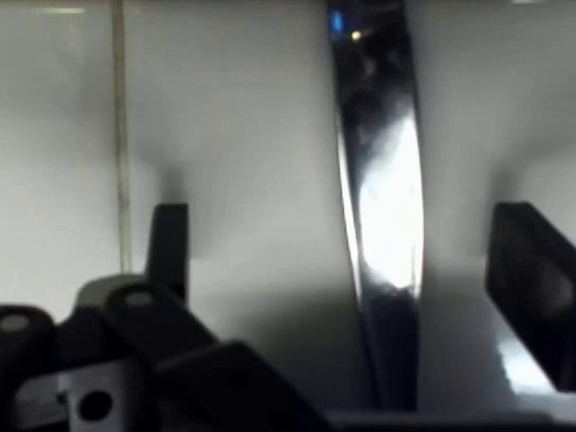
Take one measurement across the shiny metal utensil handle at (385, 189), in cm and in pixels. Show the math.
Physical span ≈ 1.6 cm
Edge pixels: (342, 193), (421, 186)
Apparent span = √((421 − 342)² + (193 − 186)²) = 79 px
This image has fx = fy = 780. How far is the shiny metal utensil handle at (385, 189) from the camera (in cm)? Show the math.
Distance from the camera = focal length × physical span ÷ apparent span = 780 × 1.6 ÷ 79 = 15.8 cm
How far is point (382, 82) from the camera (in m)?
0.16
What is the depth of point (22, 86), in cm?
16.0
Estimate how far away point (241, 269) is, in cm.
17.2
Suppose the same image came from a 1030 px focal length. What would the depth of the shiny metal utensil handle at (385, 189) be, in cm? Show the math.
Distance from the camera = focal length × physical span ÷ apparent span = 1030 × 1.6 ÷ 79 = 20.9 cm
